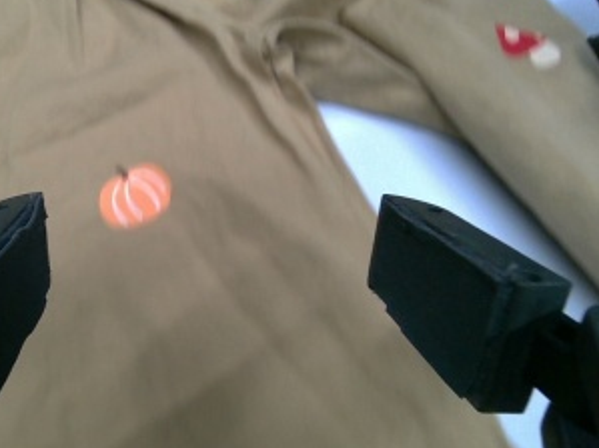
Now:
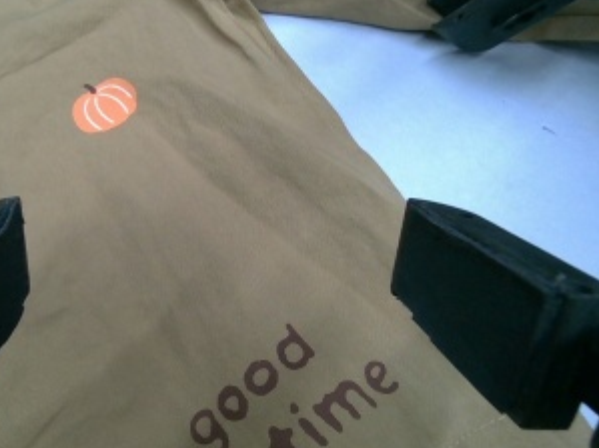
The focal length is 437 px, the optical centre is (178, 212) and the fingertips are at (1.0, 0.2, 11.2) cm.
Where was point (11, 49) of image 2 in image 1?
[44, 117]
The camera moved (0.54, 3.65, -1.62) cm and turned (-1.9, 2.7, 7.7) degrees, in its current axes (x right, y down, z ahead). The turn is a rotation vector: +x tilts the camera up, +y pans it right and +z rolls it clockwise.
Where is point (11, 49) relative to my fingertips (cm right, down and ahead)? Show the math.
Match in image 1: (44, 117)
Lens distortion: small
Corrected for the turn = (44, 117) rotated by (1.9, -2.7, -7.7) degrees = (7, 121)
Parallax in y = 121 − 49 = 72 px
Pixels from centre = 121 − 212 = -91 px
Depth = (focal length × move down − pixels from centre × move ahead) / parallax = (437 × 3.65 − (-91) × (-1.62)) / 72 = (1595.05 − 147.42) / 72 = 1447.63 / 72 = 20.1 cm
Right of the camera ≈ -7.8 cm
Down from the camera ≈ -7.6 cm
Offset = (right, down, depth) − fingertips = (-7.8, -7.6, 20.1) − (1.0, 0.2, 11.2) = (-8.8, -7.8, 8.9) cm
Between the fingers? no
